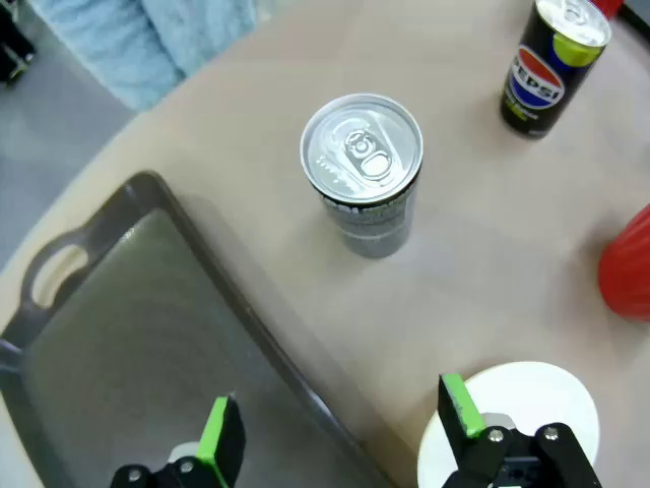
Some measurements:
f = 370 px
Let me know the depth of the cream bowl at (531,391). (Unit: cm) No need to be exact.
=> 17 centimeters.
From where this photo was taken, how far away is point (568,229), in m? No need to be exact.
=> 0.23 meters.
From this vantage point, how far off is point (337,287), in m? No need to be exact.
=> 0.25 meters.
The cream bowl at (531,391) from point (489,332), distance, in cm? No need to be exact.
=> 6 centimeters.
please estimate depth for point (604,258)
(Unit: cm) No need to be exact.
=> 21 centimeters.
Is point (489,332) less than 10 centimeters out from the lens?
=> No.
